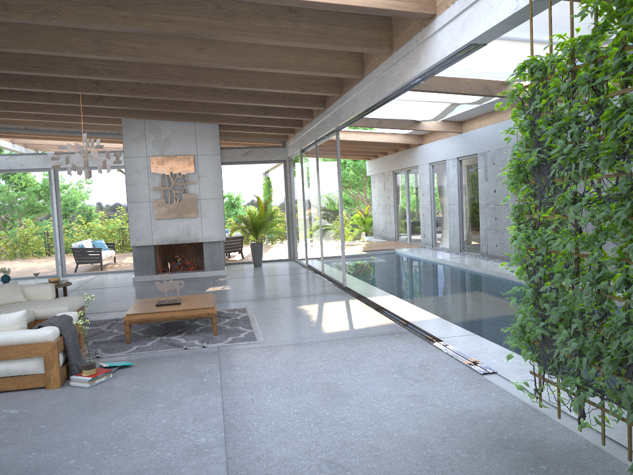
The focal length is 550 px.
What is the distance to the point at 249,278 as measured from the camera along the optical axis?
1148 cm

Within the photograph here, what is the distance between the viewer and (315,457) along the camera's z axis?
3.26 m

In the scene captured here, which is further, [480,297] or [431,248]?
[431,248]

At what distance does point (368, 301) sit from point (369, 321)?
1314 millimetres

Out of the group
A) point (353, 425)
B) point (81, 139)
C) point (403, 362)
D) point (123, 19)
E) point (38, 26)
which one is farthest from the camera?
point (81, 139)

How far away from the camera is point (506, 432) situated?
3479mm

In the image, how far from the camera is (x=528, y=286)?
12.1ft

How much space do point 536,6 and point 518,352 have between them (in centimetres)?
325

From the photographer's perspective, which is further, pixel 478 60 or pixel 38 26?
pixel 478 60

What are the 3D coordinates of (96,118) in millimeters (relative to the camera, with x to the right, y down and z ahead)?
(-4813, -2606, 12006)

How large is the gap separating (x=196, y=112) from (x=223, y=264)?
3.59 meters

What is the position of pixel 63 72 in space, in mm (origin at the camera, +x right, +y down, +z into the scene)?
(-3491, -2277, 7578)

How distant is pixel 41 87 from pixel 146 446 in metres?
7.06

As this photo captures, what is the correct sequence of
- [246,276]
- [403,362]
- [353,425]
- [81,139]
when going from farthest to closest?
1. [81,139]
2. [246,276]
3. [403,362]
4. [353,425]

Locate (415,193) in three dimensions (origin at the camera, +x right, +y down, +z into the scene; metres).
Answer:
(3.14, -1.38, 17.37)

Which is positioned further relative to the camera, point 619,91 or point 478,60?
point 478,60

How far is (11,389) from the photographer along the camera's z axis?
477cm

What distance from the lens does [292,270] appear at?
12482mm

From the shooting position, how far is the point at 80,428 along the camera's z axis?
3.89 m

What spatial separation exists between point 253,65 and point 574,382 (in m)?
5.32

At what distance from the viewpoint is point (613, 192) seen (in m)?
2.84

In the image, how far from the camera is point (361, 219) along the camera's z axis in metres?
22.8

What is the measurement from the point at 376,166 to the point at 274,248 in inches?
308
